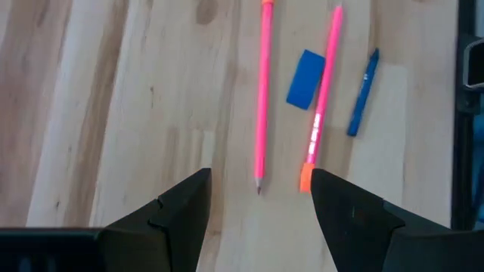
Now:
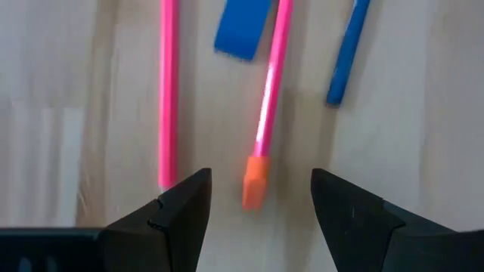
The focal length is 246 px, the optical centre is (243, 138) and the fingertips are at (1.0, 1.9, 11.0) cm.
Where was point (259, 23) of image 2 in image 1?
[311, 88]
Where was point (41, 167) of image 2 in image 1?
[190, 165]
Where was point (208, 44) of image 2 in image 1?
[283, 99]
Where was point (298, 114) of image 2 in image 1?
[331, 140]
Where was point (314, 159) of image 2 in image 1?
[339, 168]
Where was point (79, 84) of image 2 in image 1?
[213, 117]
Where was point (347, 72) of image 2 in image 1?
[360, 117]
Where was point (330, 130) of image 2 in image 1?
[349, 151]
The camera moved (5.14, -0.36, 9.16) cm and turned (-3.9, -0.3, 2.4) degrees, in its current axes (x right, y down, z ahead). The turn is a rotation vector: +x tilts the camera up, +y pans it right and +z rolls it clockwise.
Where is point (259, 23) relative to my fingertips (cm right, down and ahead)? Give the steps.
In image 1: (311, 88)
Lens distortion: small
Without the rotation = (311, 88) rotated by (3.9, 0.3, -2.4) degrees = (311, 67)
Shift in x = 311 - 259 = 52 px
Pixels from centre = 311 - 243 = 68 px
Depth = (focal length * move right - pixels from centre * move ahead) / shift = (246 * 5.14 - 68 * 9.16) / 52 = (1264.44 - 622.88) / 52 = 641.56 / 52 = 12.3 cm
Right of the camera = (x - centre x) * depth / focal length = (259 - 243) * 12.3 / 246 = 0.8 cm
Down from the camera = (y - centre y) * depth / focal length = (23 - 138) * 12.3 / 246 = -5.8 cm
From the fingertips = (right, down, depth) - fingertips = (0.8, -5.8, 12.3) - (1.0, 1.9, 11.0) = (-0.2, -7.7, 1.3) cm
If I closed now, would that point be between the fingertips? no
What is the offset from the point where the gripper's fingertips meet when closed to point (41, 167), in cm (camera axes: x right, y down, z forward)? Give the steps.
In image 1: (190, 165)
Lens distortion: small
Without the rotation = (190, 165) rotated by (3.9, 0.3, -2.4) degrees = (192, 150)
Shift in x = 192 - 41 = 151 px
Pixels from centre = 192 - 243 = -51 px
Depth = (focal length * move right - pixels from centre * move ahead) / shift = (246 * 5.14 - (-51) * 9.16) / 151 = (1264.44 - (-467.16)) / 151 = 1731.6 / 151 = 11.5 cm
Right of the camera: about -9.6 cm
Down from the camera: about 1.4 cm
From the fingertips = (right, down, depth) - fingertips = (-9.6, 1.4, 11.5) - (1.0, 1.9, 11.0) = (-10.6, -0.5, 0.5) cm
If I closed now, would that point be between the fingertips? no
